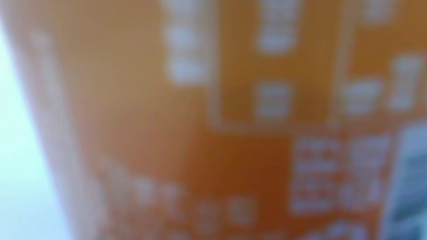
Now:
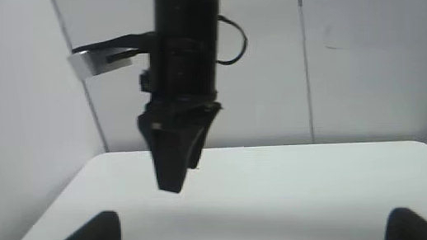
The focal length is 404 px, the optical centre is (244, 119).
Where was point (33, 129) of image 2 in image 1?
out of view
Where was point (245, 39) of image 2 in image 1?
out of view
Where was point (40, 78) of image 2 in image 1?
out of view
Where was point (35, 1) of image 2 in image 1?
out of view
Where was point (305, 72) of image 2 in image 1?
out of view
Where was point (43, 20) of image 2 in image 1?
out of view
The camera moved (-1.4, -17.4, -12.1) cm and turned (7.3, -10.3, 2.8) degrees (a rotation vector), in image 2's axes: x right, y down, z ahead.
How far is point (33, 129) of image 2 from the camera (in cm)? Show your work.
Same point in image 1: out of view, so can't triangulate
Depth: about 64.0 cm
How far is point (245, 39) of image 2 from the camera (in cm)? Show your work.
Same point in image 1: out of view, so can't triangulate
Depth: about 67.3 cm
